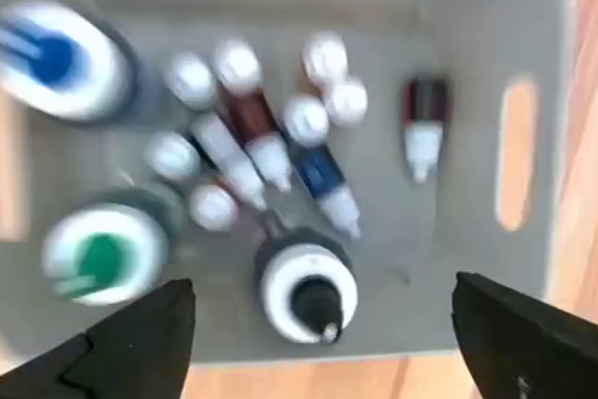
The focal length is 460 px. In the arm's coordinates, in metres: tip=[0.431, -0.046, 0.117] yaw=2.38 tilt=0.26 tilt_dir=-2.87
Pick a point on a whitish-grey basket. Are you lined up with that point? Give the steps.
Whitish-grey basket: pixel (464, 237)
Going straight down, the gripper lands at: (301, 261)
Gap right in the image ~ 0.097 m
Gap up in the image ~ -0.011 m (measured in the arm's xy plane; from this camera angle, the point appears above the landing spot)
Image right, in the arm's axes = (cos(yaw), sin(yaw)) = (cos(2.38), sin(2.38)) = (-0.724, 0.690)
Image up, in the arm's axes = (-sin(yaw), cos(yaw)) = (-0.690, -0.724)
Move = gap right * image right + gap up * image up = 0.097 * (-0.724, 0.690) + (-0.011) * (-0.690, -0.724) = (-0.063, 0.075) m
Target = tip + move = (0.431, -0.046) + (-0.063, 0.075) = (0.368, 0.029) m
Length of the move = sqrt((-0.063)**2 + 0.075**2) = 0.098 m
Lined up (within 0.02 m)? 0.098 >= 0.02, so no
